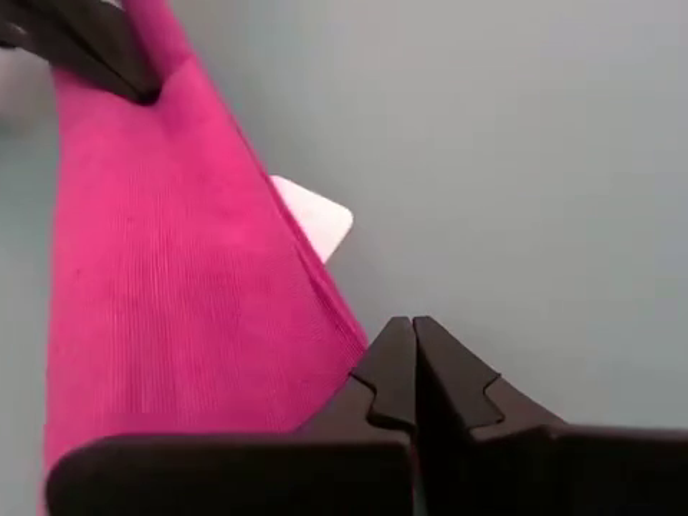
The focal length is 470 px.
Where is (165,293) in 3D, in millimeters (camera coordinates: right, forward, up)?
(-51, 135, -10)

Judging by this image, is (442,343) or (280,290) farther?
(280,290)

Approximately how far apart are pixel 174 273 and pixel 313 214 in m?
0.04

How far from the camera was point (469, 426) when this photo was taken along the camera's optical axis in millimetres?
60

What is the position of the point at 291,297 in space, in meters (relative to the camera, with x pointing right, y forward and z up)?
(-0.014, 0.129, -0.011)

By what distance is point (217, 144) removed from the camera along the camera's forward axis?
0.16 m

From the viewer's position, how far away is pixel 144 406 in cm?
12.3

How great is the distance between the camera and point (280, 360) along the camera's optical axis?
0.12 meters

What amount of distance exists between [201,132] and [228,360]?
0.266ft

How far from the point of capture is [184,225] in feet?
0.47

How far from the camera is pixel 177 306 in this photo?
0.13m

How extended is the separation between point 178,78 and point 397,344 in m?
0.14

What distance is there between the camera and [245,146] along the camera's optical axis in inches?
6.20

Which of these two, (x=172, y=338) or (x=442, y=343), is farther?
(x=172, y=338)

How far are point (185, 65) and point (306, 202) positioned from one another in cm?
7.8

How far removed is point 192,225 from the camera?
5.65 inches

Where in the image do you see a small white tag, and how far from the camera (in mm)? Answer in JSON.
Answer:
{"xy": [316, 215], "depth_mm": 141}
